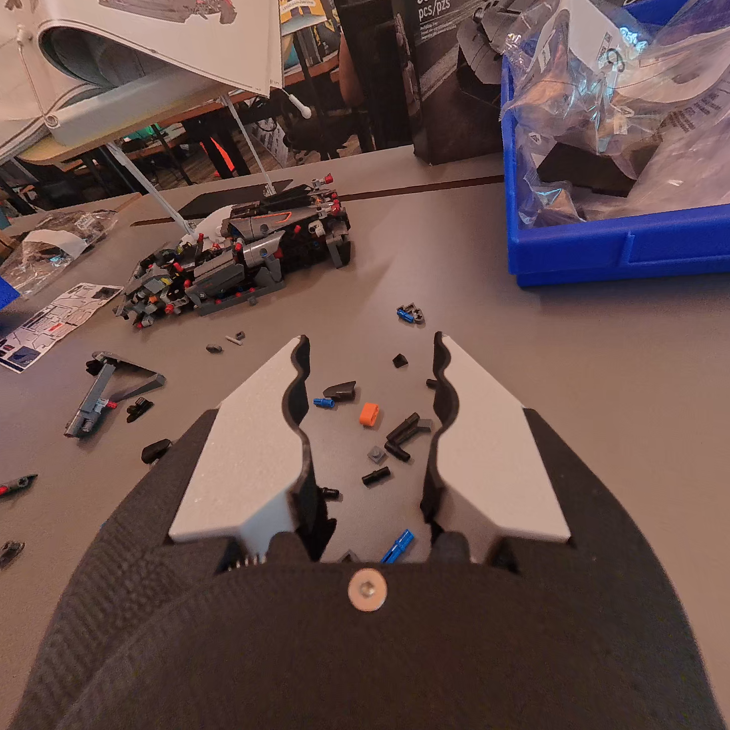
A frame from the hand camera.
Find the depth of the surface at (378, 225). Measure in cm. 38.0
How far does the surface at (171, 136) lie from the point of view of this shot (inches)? 83.8
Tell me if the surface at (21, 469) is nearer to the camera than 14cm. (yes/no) no
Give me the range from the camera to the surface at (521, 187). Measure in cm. 22.0
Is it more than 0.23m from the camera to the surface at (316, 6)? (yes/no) yes
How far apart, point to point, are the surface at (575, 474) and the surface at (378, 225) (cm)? 36.3
